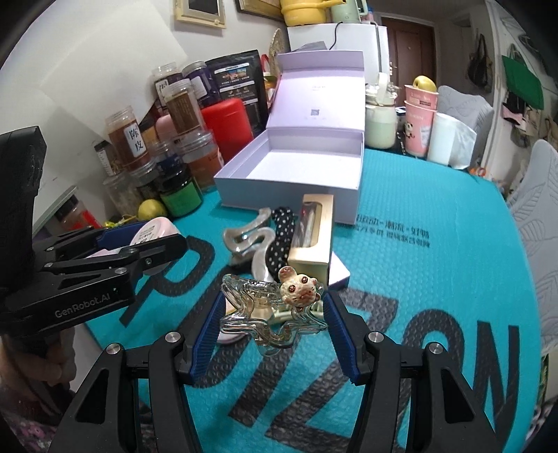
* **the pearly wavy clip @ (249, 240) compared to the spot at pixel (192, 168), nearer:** the pearly wavy clip @ (249, 240)
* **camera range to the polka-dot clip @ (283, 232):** 25.0 centimetres
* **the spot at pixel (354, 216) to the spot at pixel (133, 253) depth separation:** 16.8 centimetres
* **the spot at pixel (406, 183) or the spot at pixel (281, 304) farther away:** the spot at pixel (406, 183)
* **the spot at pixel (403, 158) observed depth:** 39.2 centimetres
